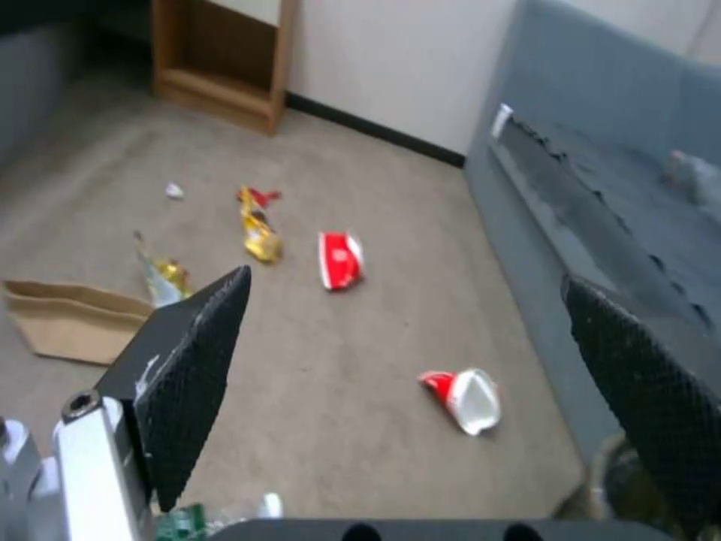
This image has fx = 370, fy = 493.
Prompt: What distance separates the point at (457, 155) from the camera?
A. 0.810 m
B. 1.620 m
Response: B. 1.620 m

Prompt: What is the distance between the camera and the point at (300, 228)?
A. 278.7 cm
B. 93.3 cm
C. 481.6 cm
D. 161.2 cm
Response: B. 93.3 cm

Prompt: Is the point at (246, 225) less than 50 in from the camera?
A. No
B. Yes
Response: B. Yes

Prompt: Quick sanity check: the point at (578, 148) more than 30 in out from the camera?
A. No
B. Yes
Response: B. Yes

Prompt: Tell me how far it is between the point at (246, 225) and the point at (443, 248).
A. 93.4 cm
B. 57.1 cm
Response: B. 57.1 cm

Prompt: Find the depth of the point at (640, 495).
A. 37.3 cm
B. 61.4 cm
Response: A. 37.3 cm

